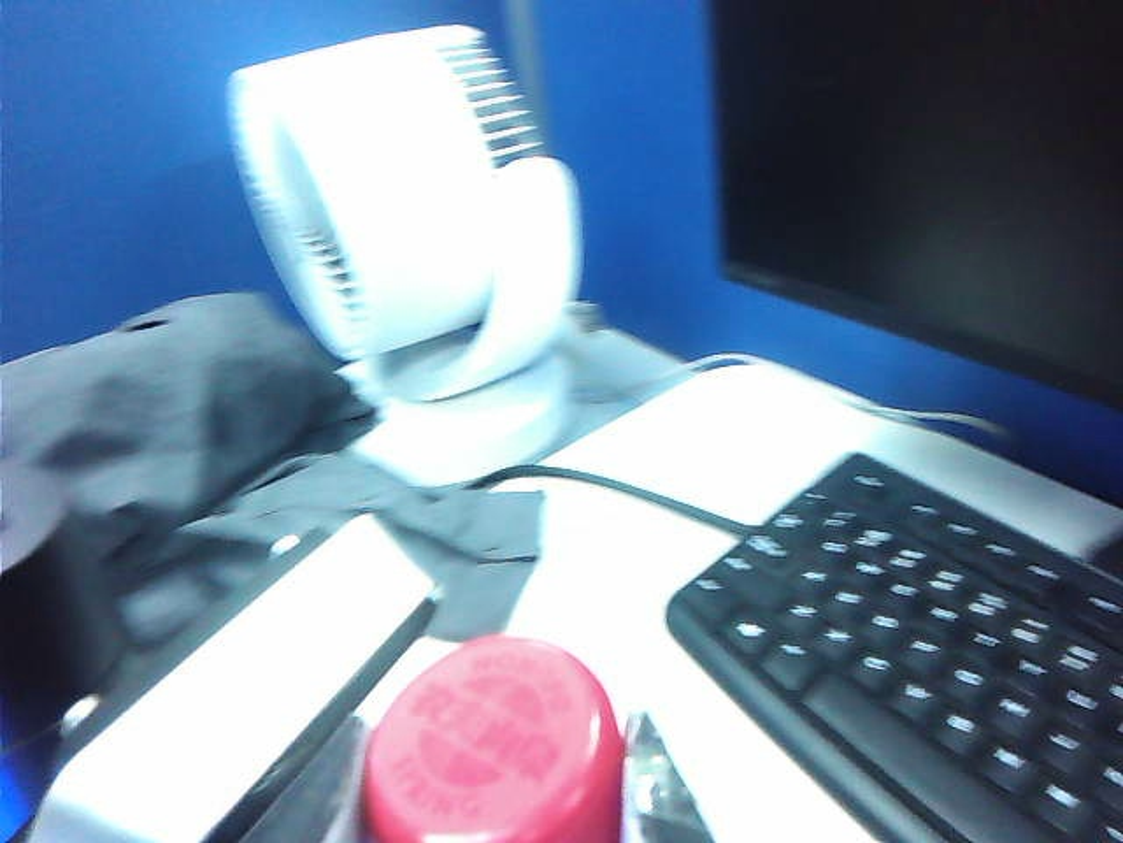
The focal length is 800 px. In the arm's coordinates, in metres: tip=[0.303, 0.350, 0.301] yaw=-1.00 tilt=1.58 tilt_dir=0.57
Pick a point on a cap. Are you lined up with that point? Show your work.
Cap: pixel (495, 761)
Spot straight below the gripper: (497, 729)
Error right in the image ≈ 0.001 m
Error up in the image ≈ -0.009 m
Image right, in the arm's axes = (cos(yaw), sin(yaw)) = (cos(-1.00), sin(-1.00)) = (0.540, -0.841)
Image up, in the arm's axes = (-sin(yaw), cos(yaw)) = (0.841, 0.540)
Move = error right * image right + error up * image up = 0.001 * (0.540, -0.841) + (-0.009) * (0.841, 0.540) = (-0.007, -0.006) m
Target = tip + move = (0.303, 0.350) + (-0.007, -0.006) = (0.296, 0.344) m
Length of the move = sqrt((-0.007)^2 + (-0.006)^2) = 0.009 m
Lined up (within 0.02 m)? 0.009 < 0.02, so yes
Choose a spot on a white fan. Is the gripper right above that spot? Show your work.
White fan: pixel (423, 230)
Spot straight below the gripper: (497, 729)
Error right in the image ≈ -0.093 m
Error up in the image ≈ 0.392 m
Image right, in the arm's axes = (cos(yaw), sin(yaw)) = (cos(-1.00), sin(-1.00)) = (0.540, -0.841)
Image up, in the arm's axes = (-sin(yaw), cos(yaw)) = (0.841, 0.540)
Move = error right * image right + error up * image up = -0.093 * (0.540, -0.841) + 0.392 * (0.841, 0.540) = (0.279, 0.290) m
Target = tip + move = (0.303, 0.350) + (0.279, 0.290) = (0.582, 0.640) m
Length of the move = sqrt(0.279^2 + 0.290^2) = 0.402 m
Lined up (within 0.02 m)? 0.402 >= 0.02, so no
